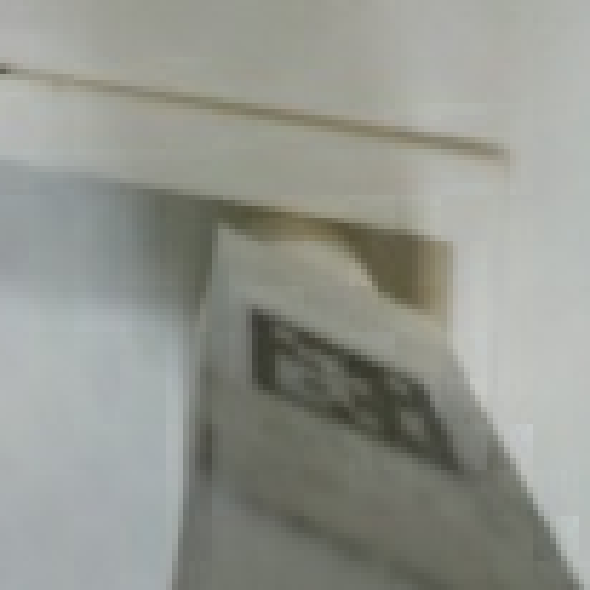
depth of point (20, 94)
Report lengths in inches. About 5 inches.
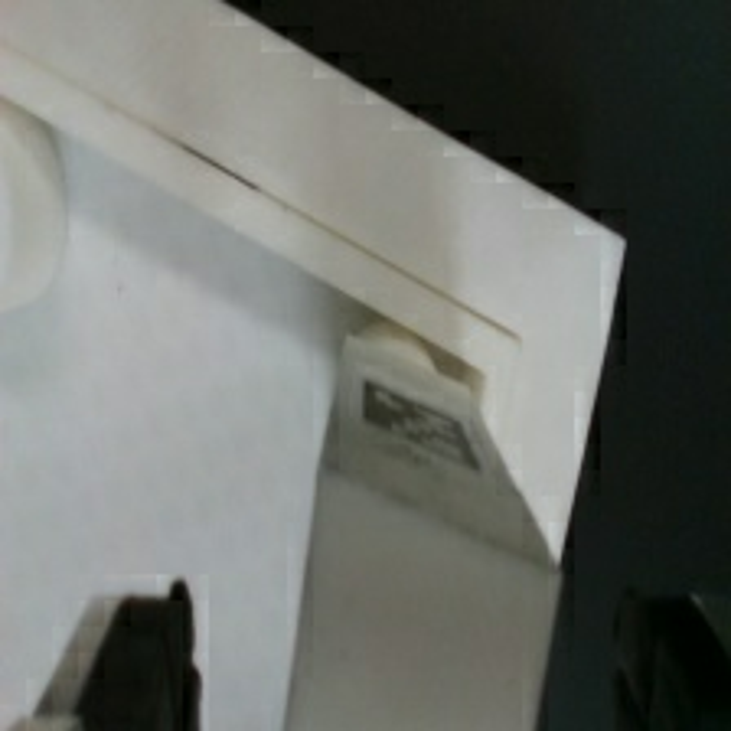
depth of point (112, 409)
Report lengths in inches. About 6 inches.
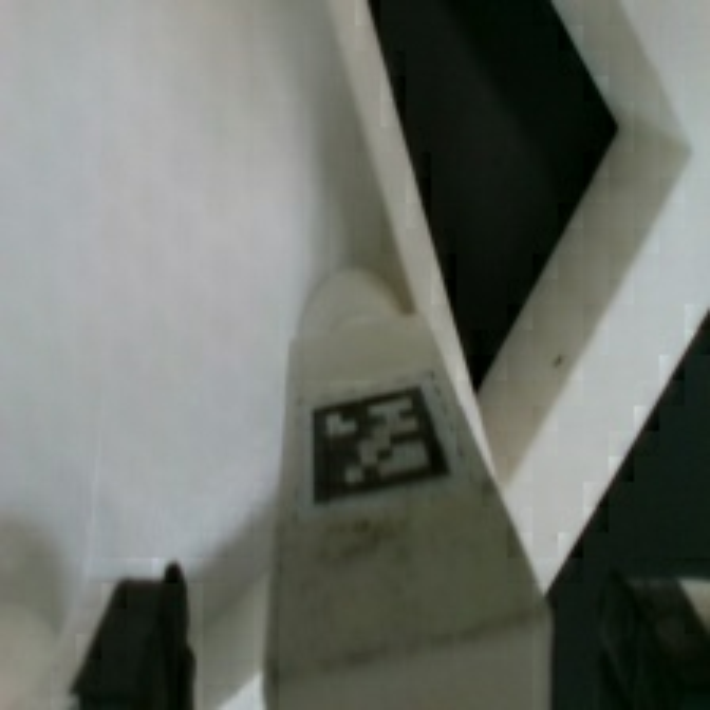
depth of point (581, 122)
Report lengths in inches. About 5 inches.
